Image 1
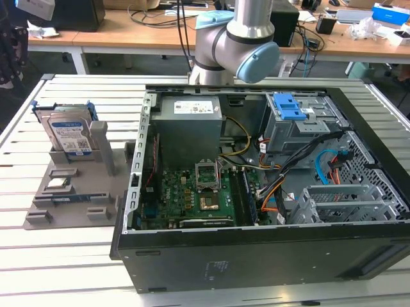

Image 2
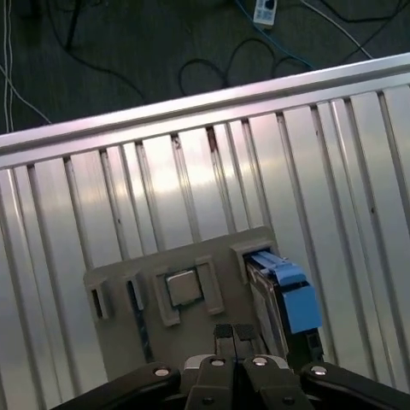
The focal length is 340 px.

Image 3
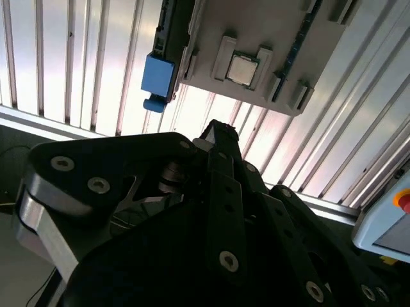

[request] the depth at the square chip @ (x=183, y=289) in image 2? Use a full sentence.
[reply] The camera's distance to the square chip @ (x=183, y=289) in image 2 comes out to 0.351 m.
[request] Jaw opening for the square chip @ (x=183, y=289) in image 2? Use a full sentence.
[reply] The real width of the square chip @ (x=183, y=289) in image 2 is roughly 0.032 m.
